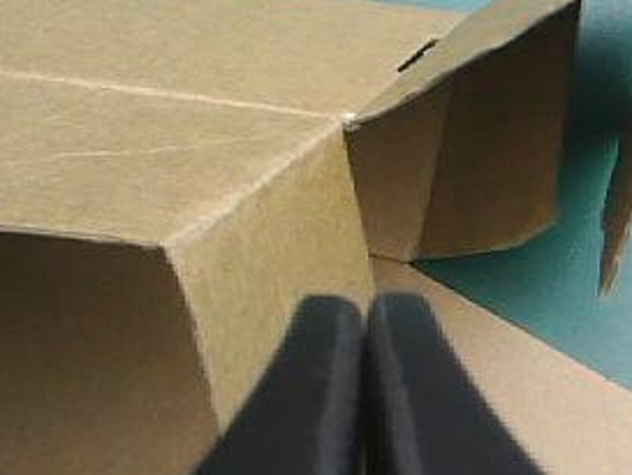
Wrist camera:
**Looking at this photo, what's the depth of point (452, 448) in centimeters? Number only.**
9.0

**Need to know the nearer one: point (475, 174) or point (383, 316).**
point (383, 316)

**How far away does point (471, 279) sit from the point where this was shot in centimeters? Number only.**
42.5

